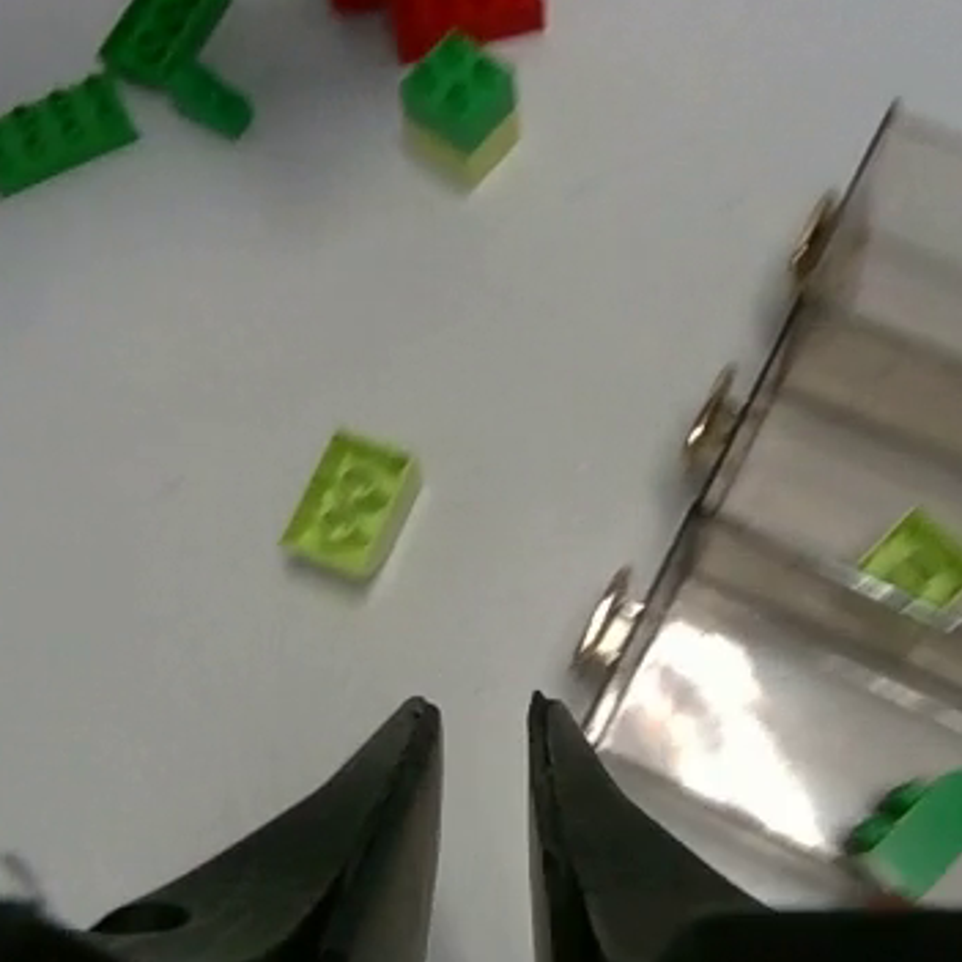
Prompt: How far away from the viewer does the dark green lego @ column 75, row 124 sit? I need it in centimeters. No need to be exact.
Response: Roughly 44cm.

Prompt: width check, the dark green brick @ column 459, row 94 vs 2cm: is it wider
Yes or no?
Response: yes

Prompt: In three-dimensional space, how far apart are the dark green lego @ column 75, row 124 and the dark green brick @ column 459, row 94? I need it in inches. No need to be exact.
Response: Just about 7in.

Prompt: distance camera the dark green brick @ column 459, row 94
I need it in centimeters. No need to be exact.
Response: Approximately 40cm.

